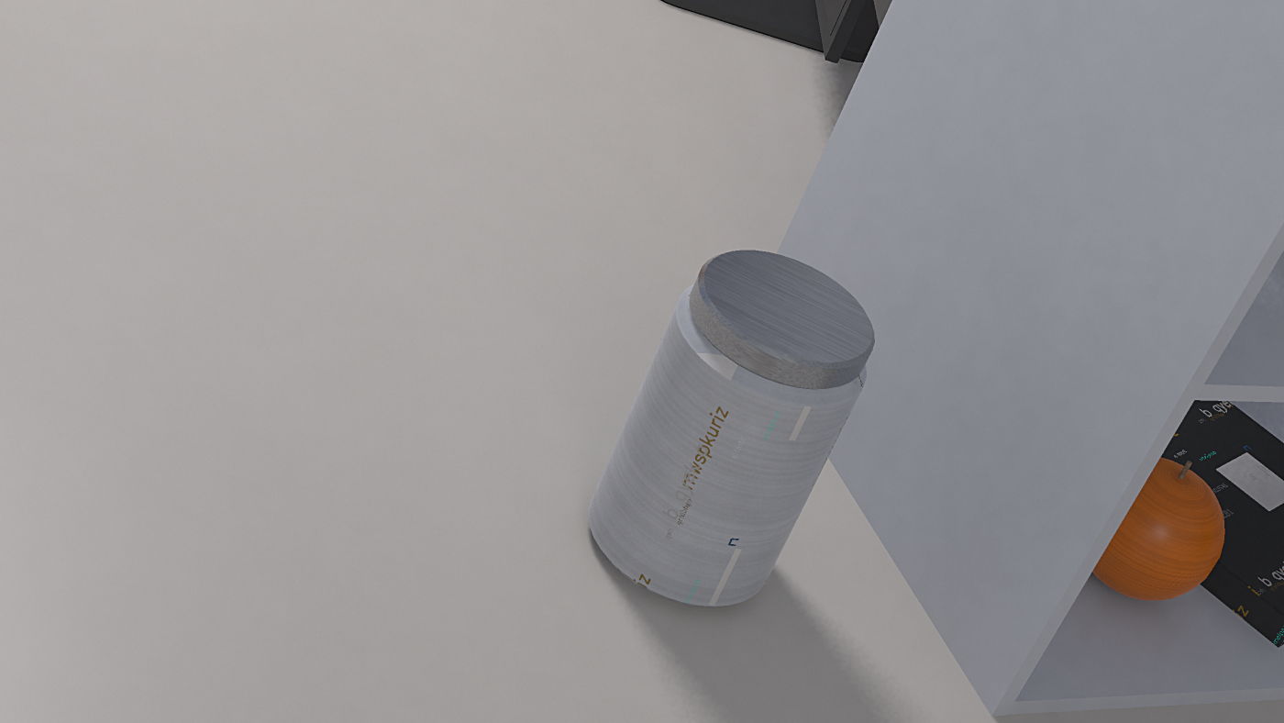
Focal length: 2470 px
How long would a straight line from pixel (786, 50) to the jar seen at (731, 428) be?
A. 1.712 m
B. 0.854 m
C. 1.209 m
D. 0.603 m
D
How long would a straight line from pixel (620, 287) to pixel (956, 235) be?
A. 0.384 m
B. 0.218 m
B
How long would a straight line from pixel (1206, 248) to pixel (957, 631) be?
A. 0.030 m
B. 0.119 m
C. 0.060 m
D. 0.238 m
D
